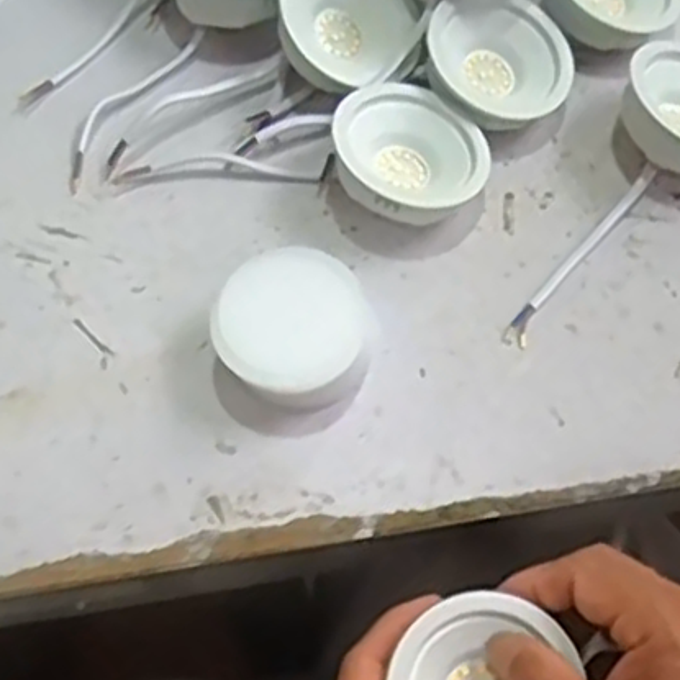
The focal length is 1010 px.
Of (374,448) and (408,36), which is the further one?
(408,36)

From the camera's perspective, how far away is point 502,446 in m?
0.415

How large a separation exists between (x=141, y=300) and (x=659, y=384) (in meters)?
0.229

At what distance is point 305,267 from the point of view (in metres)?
0.419

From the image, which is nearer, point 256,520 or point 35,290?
point 256,520

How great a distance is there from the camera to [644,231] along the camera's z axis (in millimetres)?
460

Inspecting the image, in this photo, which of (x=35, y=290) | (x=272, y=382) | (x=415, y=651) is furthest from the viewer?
(x=35, y=290)

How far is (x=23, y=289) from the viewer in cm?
45.8

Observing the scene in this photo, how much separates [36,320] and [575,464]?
24.2 centimetres

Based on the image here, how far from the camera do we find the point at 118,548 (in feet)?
1.312

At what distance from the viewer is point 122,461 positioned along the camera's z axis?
1.368 ft

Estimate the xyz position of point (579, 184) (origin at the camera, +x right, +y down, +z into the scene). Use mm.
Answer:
(113, -73, 474)

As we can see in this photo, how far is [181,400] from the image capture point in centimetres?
42.9

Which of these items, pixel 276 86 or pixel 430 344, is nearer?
pixel 430 344

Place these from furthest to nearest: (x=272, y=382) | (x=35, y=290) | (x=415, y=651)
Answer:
(x=35, y=290) > (x=272, y=382) > (x=415, y=651)

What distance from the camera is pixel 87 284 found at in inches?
18.04

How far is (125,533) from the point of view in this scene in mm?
402

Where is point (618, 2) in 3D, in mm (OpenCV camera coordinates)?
(141, -170, 513)

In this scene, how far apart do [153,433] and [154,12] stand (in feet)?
0.760

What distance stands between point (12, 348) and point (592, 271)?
0.849 feet

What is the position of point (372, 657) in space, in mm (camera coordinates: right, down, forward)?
(12, 115, 358)

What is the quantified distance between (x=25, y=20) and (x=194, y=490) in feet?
0.907

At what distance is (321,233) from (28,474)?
0.167 m
